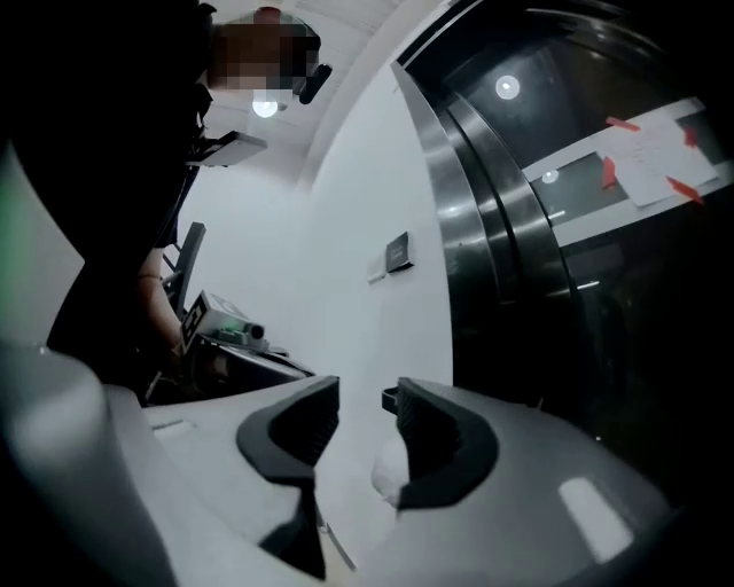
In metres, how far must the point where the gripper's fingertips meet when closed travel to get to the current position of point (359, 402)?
0.450

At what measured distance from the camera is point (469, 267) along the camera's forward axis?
0.740 ft

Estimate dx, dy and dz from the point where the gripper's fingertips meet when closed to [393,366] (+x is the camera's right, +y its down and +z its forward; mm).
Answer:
(67, 118, 276)

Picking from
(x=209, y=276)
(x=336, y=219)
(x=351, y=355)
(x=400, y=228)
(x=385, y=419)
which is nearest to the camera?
(x=385, y=419)

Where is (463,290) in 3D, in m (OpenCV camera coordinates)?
(0.136, -0.003, 0.228)

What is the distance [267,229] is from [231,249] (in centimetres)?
62.2

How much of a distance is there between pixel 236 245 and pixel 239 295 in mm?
727

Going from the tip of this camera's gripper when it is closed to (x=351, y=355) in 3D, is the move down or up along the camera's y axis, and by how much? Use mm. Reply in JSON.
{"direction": "down", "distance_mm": 156}

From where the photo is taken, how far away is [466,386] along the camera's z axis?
0.639 feet

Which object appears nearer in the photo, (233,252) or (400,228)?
(400,228)

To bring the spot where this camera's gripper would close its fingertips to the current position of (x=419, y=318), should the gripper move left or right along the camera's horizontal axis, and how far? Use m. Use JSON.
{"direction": "right", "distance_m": 0.112}

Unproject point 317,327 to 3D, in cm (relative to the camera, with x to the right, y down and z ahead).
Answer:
(-27.4, 18.5, 89.6)

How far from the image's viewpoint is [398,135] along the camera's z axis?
573 mm

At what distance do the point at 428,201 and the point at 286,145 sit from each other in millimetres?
4210

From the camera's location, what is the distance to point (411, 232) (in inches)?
16.21

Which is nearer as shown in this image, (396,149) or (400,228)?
(400,228)

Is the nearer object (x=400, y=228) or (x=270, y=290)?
(x=400, y=228)

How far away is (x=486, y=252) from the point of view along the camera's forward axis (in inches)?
8.11

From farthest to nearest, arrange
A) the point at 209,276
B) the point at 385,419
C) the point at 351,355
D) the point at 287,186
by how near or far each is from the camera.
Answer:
1. the point at 287,186
2. the point at 209,276
3. the point at 351,355
4. the point at 385,419

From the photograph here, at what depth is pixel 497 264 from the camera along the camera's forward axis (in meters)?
0.199

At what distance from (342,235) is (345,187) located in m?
0.401

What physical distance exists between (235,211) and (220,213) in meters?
0.235

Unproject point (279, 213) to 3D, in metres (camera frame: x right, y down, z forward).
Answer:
(-1.453, -1.291, 2.504)

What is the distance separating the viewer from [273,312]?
218.7 centimetres

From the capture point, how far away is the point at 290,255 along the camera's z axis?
2.452m

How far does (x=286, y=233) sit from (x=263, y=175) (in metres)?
1.296

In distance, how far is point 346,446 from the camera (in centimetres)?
46.5
